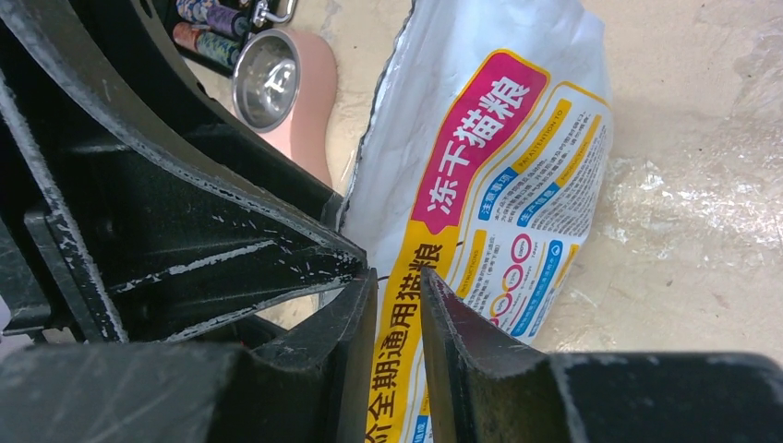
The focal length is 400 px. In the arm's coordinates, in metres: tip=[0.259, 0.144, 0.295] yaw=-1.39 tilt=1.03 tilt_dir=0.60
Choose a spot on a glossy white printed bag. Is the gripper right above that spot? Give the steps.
Glossy white printed bag: pixel (471, 198)
Going straight down, the gripper lands at: (493, 284)
Error right in the picture ≈ 0.007 m (measured in the arm's xy plane; from this camera angle, the point appears left of the landing spot)
Error up in the picture ≈ 0.043 m
Picture right, in the arm's axes = (cos(yaw), sin(yaw)) = (cos(-1.39), sin(-1.39)) = (0.180, -0.984)
Picture up, in the arm's axes = (-sin(yaw), cos(yaw)) = (0.984, 0.180)
Move = error right × picture right + error up × picture up = 0.007 × (0.180, -0.984) + 0.043 × (0.984, 0.180) = (0.044, 0.001) m
New position = tip + move = (0.259, 0.144) + (0.044, 0.001) = (0.303, 0.145) m
Distance to move = √(0.044² + 0.001²) = 0.044 m
Lined up (within 0.02 m)? 0.044 ≥ 0.02, so no
